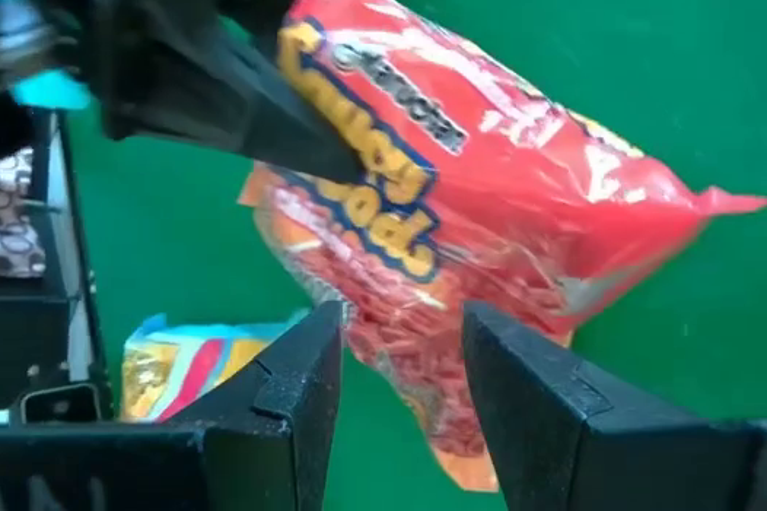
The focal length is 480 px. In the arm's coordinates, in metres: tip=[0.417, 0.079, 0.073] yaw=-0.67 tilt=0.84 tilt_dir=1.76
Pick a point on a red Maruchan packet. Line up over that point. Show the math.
Red Maruchan packet: at (511, 210)
Going straight down, the gripper lands at: (532, 328)
Offset right in the image ≈ 0.015 m (measured parallel to the ground, though from here the point appears left of the landing spot)
Offset up in the image ≈ 0.029 m
Image right, in the arm's axes = (cos(yaw), sin(yaw)) = (cos(-0.67), sin(-0.67)) = (0.784, -0.621)
Image up, in the arm's axes = (-sin(yaw), cos(yaw)) = (0.621, 0.784)
Move = offset right × image right + offset up × image up = 0.015 × (0.784, -0.621) + 0.029 × (0.621, 0.784) = (0.030, 0.013) m
New position = tip + move = (0.417, 0.079) + (0.030, 0.013) = (0.447, 0.092) m
Length of the move = √(0.030² + 0.013²) = 0.033 m
Lined up to begin with (within 0.02 m)? 0.033 ≥ 0.02, so no
